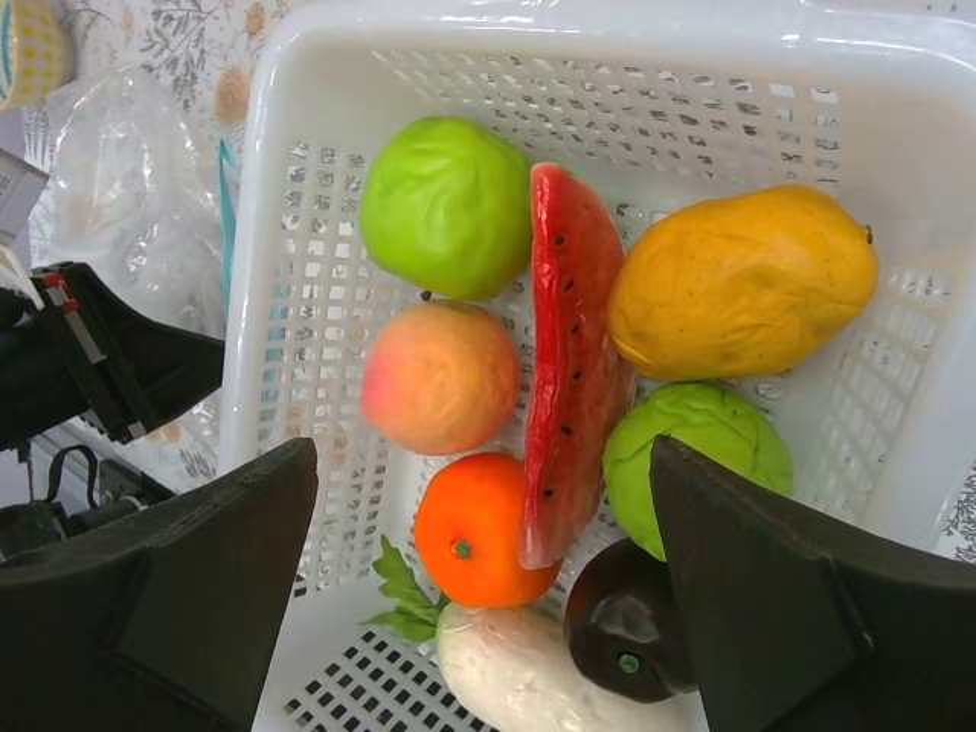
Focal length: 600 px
Query: With only leftward moves allowed in the camera's view, which of the yellow mango located at x=737, y=285 or the green apple located at x=446, y=217 should be moved to close the gap between them?
Result: The yellow mango.
Query: Tearing strips off a print of this image starting at its top, which of the watermelon slice located at x=584, y=382 or the green apple located at x=446, y=217 is torn away first?
Result: The green apple.
Query: If you cropped rows off the top of the photo one at a time, which of the watermelon slice located at x=584, y=382 or the green apple located at x=446, y=217 would disappear first?
Result: The green apple.
Query: If a cover slid in from the right edge of the image, would the green apple located at x=446, y=217 be hidden before or after the yellow mango located at x=737, y=285?
Result: After.
